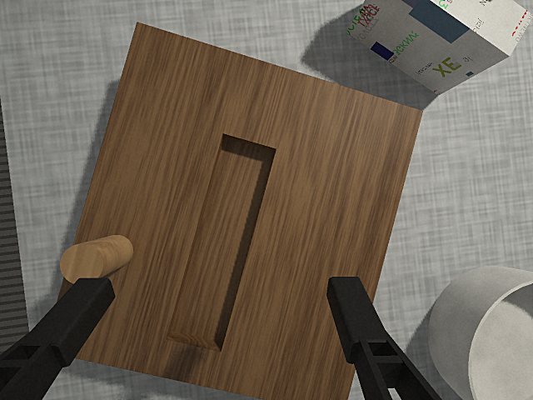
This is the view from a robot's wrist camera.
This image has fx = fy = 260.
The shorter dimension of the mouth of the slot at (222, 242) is 37 millimeters.
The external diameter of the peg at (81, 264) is 21 millimeters.
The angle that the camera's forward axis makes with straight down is 4°.
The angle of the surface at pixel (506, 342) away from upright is 90°.
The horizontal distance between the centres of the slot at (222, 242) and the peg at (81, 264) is 67 millimeters.
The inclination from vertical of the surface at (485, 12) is 90°.
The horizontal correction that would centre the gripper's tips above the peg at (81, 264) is 75 millimeters.
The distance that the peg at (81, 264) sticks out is 35 millimeters.
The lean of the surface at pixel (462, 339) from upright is 1°.
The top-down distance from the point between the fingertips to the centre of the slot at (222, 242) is 8 millimeters.
